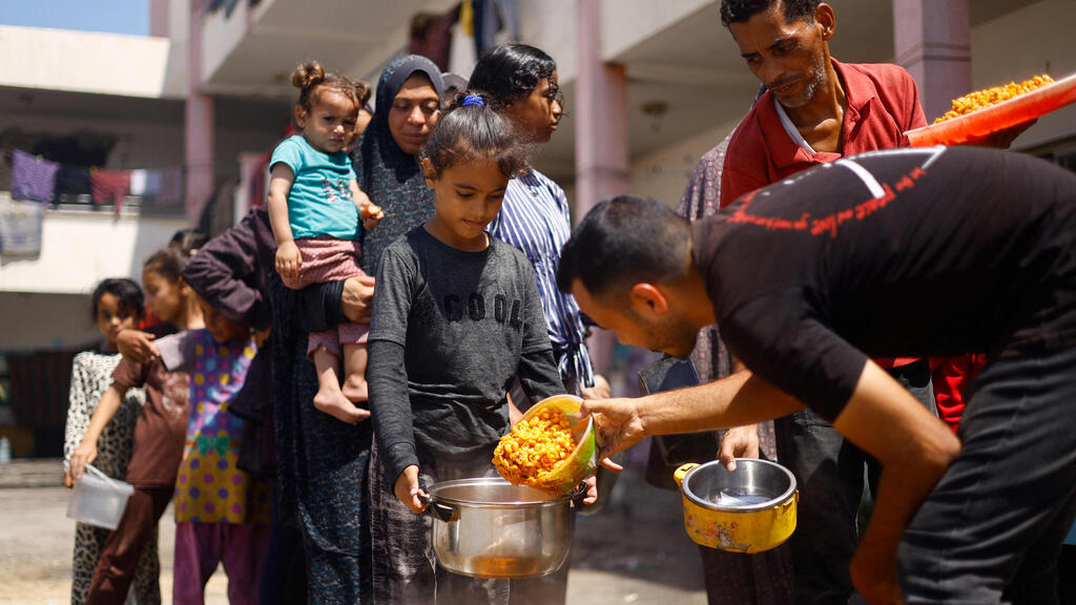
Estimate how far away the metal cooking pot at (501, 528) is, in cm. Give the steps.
Opposite edges: (431, 528), (572, 528)
Physical span ≈ 33.4 cm
Apparent span = 572 − 431 = 141 px
Focal length ≈ 1030 px
Distance = focal length × physical span ÷ apparent span = 1030 × 33.4 ÷ 141 = 244.0 cm
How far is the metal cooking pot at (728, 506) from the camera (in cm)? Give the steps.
Opposite edges: (682, 506), (797, 506)
Physical span ≈ 28.9 cm
Apparent span = 797 − 682 = 115 px
Distance = focal length × physical span ÷ apparent span = 1030 × 28.9 ÷ 115 = 258.8 cm
